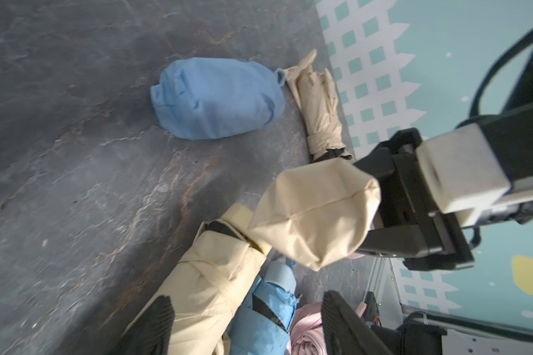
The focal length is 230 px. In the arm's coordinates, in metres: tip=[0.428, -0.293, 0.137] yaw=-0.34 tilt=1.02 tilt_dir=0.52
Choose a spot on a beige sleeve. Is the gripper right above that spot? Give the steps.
Beige sleeve: pixel (313, 216)
Where the gripper would land: (133, 278)
Offset right in the image ≈ 0.039 m
Offset up in the image ≈ 0.038 m
Image right, in the arm's axes = (cos(yaw), sin(yaw)) = (cos(-0.34), sin(-0.34)) = (0.943, -0.333)
Image up, in the arm's axes = (-sin(yaw), cos(yaw)) = (0.333, 0.943)
Move = offset right × image right + offset up × image up = 0.039 × (0.943, -0.333) + 0.038 × (0.333, 0.943) = (0.049, 0.023) m
Goal = tip + move = (0.428, -0.293) + (0.049, 0.023) = (0.477, -0.270) m
Distance to move = √(0.049² + 0.023²) = 0.054 m
Lined up (within 0.02 m)? 0.054 ≥ 0.02, so no
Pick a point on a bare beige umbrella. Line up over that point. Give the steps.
Bare beige umbrella: pixel (212, 289)
Where the gripper would land: (133, 278)
Offset right in the image ≈ 0.034 m
Offset up in the image ≈ -0.005 m
Image right, in the arm's axes = (cos(yaw), sin(yaw)) = (cos(-0.34), sin(-0.34)) = (0.943, -0.333)
Image up, in the arm's axes = (-sin(yaw), cos(yaw)) = (0.333, 0.943)
Move = offset right × image right + offset up × image up = 0.034 × (0.943, -0.333) + (-0.005) × (0.333, 0.943) = (0.030, -0.016) m
Goal = tip + move = (0.428, -0.293) + (0.030, -0.016) = (0.458, -0.309) m
Distance to move = √(0.030² + (-0.016)²) = 0.034 m
Already lined up (within 0.02 m)? 0.034 ≥ 0.02, so no
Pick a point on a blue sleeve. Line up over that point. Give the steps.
Blue sleeve: pixel (219, 96)
Where the gripper would land: (133, 278)
Offset right in the image ≈ 0.035 m
Offset up in the image ≈ 0.139 m
Image right, in the arm's axes = (cos(yaw), sin(yaw)) = (cos(-0.34), sin(-0.34)) = (0.943, -0.333)
Image up, in the arm's axes = (-sin(yaw), cos(yaw)) = (0.333, 0.943)
Move = offset right × image right + offset up × image up = 0.035 × (0.943, -0.333) + 0.139 × (0.333, 0.943) = (0.079, 0.119) m
Goal = tip + move = (0.428, -0.293) + (0.079, 0.119) = (0.507, -0.174) m
Distance to move = √(0.079² + 0.119²) = 0.143 m
Already lined up (within 0.02 m)? 0.143 ≥ 0.02, so no
